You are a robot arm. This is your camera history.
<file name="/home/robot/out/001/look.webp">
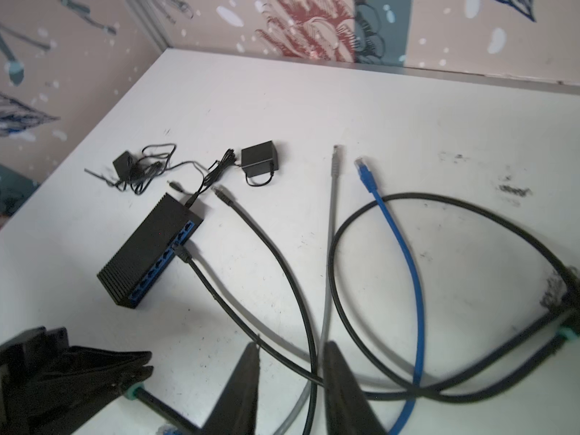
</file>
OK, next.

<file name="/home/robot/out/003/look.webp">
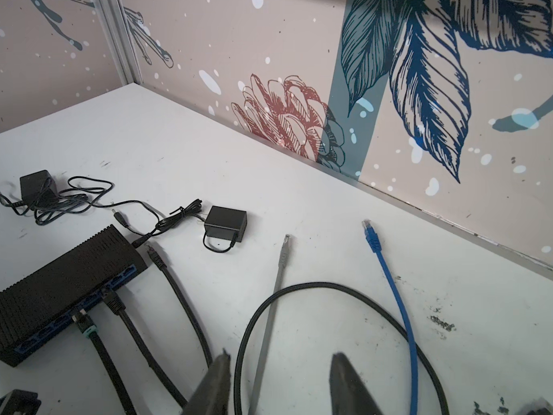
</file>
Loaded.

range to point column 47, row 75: 596mm
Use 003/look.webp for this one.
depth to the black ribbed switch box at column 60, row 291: 284mm
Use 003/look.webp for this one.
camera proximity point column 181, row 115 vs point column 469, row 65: point column 469, row 65
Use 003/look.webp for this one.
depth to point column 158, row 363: 265mm
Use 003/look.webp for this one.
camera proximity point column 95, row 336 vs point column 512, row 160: point column 95, row 336
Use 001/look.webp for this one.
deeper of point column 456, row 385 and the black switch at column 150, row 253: the black switch at column 150, row 253
